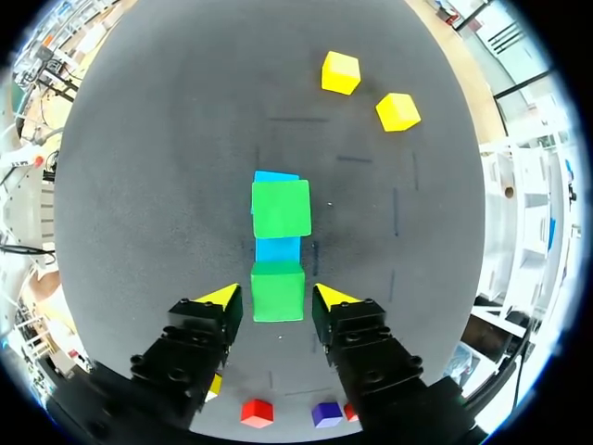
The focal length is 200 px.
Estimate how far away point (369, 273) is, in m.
0.17
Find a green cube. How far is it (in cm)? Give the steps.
Pixel: (281, 201)
Edge pixels: (253, 210), (310, 208)
Size in the image = √((310 − 253)² + (210 − 208)²) = 57 px
True size ≈ 2.9 cm
Distance = focal length × true size / size in the image = 200 × 2.9 / 57 = 10.2 cm
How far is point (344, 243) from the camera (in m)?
0.16
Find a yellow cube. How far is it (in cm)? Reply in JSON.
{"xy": [340, 69], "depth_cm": 13.2}
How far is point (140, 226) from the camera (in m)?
0.15
